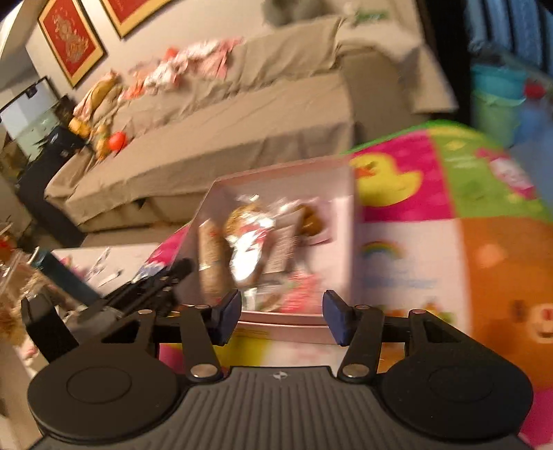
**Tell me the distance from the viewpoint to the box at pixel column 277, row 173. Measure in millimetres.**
330 millimetres

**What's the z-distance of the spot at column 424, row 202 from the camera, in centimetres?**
28.8 centimetres

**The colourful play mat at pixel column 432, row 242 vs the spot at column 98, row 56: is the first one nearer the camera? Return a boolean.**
True

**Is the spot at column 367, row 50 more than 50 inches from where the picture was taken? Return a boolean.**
False

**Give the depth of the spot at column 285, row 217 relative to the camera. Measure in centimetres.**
32.2 centimetres

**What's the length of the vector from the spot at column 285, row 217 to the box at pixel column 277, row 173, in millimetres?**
60 millimetres

